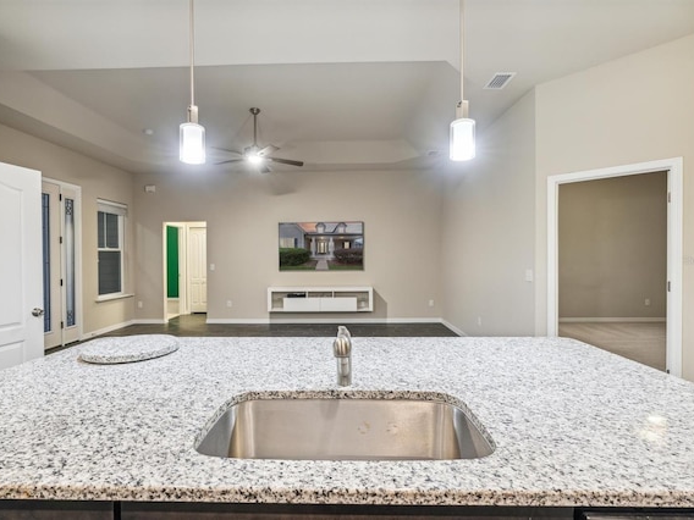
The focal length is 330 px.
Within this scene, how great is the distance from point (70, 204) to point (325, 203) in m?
3.87

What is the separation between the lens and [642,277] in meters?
6.27

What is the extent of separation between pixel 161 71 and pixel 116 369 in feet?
10.5

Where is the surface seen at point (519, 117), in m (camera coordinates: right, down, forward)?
(1.74, -1.44, 3.44)

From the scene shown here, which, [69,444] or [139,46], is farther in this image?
[139,46]

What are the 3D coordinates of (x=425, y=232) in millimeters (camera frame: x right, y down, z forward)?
(1432, -507, 6167)

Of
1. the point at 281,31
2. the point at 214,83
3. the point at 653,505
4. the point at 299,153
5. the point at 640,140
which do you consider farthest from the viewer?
the point at 299,153

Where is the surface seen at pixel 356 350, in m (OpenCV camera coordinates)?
(0.04, 0.41, 1.49)

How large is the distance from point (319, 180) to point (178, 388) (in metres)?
5.38

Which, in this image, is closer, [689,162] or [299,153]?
[689,162]

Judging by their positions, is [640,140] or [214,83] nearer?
[640,140]

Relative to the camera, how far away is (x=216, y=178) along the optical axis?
6082mm

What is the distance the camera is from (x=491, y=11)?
2.18m

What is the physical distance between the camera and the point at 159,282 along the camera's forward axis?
615 centimetres

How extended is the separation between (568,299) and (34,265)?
297 inches

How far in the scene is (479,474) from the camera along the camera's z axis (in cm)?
66

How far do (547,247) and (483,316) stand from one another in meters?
1.55

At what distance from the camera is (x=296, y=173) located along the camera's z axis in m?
6.06

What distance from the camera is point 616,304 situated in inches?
247

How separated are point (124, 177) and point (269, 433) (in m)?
6.36

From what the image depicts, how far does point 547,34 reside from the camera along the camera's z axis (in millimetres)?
2412

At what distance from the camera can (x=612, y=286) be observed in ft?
20.7

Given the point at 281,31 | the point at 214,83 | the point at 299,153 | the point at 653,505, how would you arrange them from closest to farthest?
the point at 653,505, the point at 281,31, the point at 214,83, the point at 299,153
